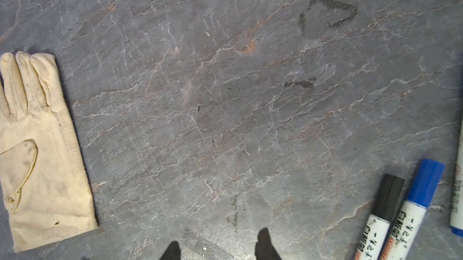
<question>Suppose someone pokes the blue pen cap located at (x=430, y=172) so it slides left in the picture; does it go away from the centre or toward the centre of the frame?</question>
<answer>toward the centre</answer>
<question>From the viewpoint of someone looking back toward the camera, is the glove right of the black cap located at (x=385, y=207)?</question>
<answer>yes</answer>
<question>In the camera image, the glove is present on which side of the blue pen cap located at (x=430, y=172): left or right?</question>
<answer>left</answer>
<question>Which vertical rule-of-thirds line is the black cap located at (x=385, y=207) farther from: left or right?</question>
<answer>left</answer>
